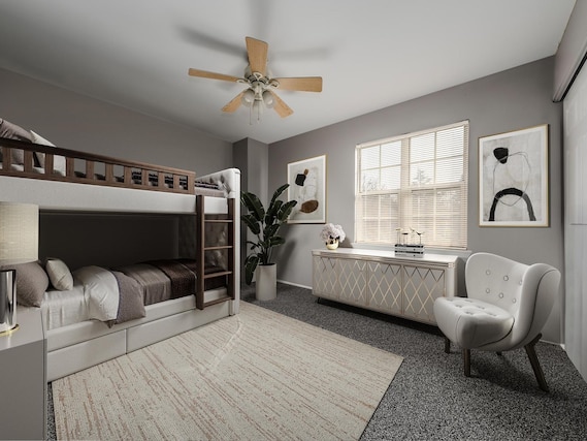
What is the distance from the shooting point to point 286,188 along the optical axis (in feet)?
13.6

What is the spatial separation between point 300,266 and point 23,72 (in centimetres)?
427

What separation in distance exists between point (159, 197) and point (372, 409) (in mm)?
2339

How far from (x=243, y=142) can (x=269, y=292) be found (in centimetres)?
282

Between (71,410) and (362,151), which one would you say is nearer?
(71,410)

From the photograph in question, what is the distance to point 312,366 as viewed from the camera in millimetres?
1823

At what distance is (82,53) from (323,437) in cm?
362

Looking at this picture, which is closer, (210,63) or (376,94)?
(210,63)

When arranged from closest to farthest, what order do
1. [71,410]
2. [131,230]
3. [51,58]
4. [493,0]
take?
[71,410], [493,0], [51,58], [131,230]

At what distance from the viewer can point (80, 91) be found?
283cm

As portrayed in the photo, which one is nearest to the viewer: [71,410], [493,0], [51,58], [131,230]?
[71,410]

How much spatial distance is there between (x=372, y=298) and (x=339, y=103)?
2542 mm

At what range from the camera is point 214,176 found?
3.04 meters

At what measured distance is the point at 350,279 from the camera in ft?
9.75

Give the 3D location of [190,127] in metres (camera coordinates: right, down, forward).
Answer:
(-1.77, -1.58, 3.93)

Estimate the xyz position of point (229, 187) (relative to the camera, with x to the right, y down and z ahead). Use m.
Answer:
(-0.79, -0.41, 2.85)

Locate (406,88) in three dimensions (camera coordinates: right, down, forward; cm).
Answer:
(134, -156, 278)

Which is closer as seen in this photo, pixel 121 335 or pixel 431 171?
pixel 121 335

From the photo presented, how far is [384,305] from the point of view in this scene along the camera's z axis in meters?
2.69

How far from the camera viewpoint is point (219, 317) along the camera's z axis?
2.68m

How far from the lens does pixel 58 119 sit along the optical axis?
2.73 meters

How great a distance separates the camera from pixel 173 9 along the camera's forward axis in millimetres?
1734

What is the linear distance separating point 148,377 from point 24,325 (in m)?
0.84
